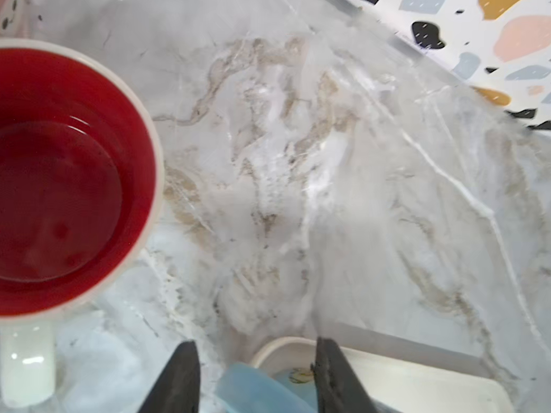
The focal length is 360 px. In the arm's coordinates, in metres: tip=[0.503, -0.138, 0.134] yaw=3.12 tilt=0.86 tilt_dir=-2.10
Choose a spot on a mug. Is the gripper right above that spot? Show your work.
Mug: pixel (5, 176)
Where the gripper would land: (153, 306)
Gap right in the picture ≈ -0.076 m
Gap up in the picture ≈ 0.060 m
Picture right, in the arm's axes = (cos(yaw), sin(yaw)) = (cos(3.12), sin(3.12)) = (-1.000, 0.022)
Picture up, in the arm's axes = (-sin(yaw), cos(yaw)) = (-0.022, -1.000)
Move = gap right × picture right + gap up × picture up = -0.076 × (-1.000, 0.022) + 0.060 × (-0.022, -1.000) = (0.075, -0.062) m
Target = tip + move = (0.503, -0.138) + (0.075, -0.062) = (0.578, -0.200) m
Distance to move = √(0.075² + (-0.062)²) = 0.097 m
Lined up (within 0.02 m)? 0.097 ≥ 0.02, so no
